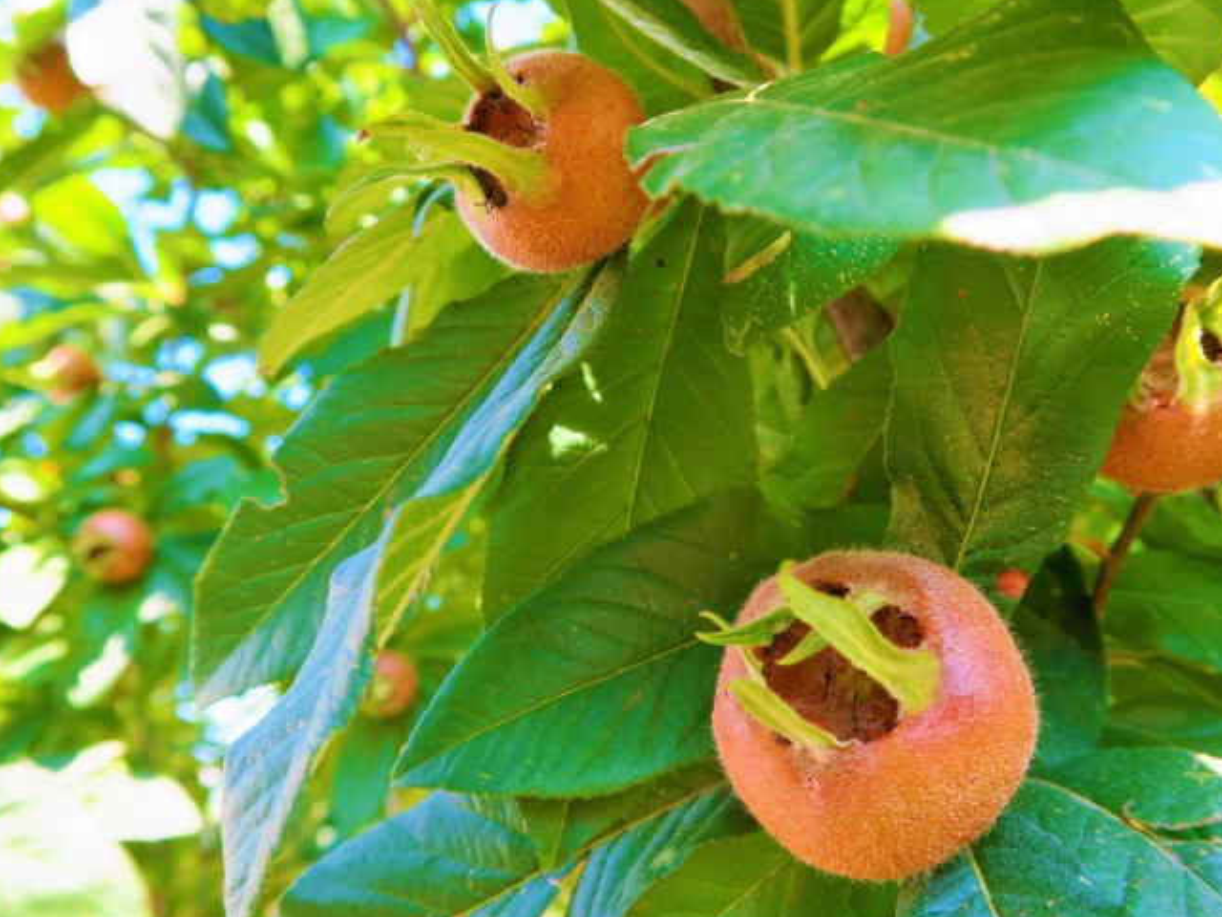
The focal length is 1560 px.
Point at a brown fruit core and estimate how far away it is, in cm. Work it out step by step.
Position in the image: (839, 679)
Opposite edges: (766, 682), (923, 642)
Apparent span = sqrt((923 - 766)^2 + (682 - 642)^2) = 162 px
Real span: about 2.0 cm
Distance from the camera = focal length * real span / apparent span = 1560 * 2.0 / 162 = 19.3 cm
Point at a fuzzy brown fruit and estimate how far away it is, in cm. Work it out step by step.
Position in the image: (888, 747)
Opposite edges: (793, 851), (980, 595)
Apparent span = sqrt((980 - 793)^2 + (851 - 595)^2) = 317 px
Real span: about 3.8 cm
Distance from the camera = focal length * real span / apparent span = 1560 * 3.8 / 317 = 18.7 cm
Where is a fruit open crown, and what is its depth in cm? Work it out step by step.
Position in the image: (821, 637)
Opposite edges: (699, 639), (938, 661)
Apparent span = sqrt((938 - 699)^2 + (661 - 639)^2) = 240 px
Real span: about 2.7 cm
Distance from the camera = focal length * real span / apparent span = 1560 * 2.7 / 240 = 17.6 cm
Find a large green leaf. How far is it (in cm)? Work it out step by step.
Position in the image: (380, 465)
Opposite edges: (193, 671), (610, 270)
Apparent span = sqrt((610 - 193)^2 + (671 - 270)^2) = 579 px
Real span: about 9.2 cm
Distance from the camera = focal length * real span / apparent span = 1560 * 9.2 / 579 = 24.8 cm
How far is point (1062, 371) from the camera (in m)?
0.21
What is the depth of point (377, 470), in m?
0.25
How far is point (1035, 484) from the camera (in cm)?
21.7
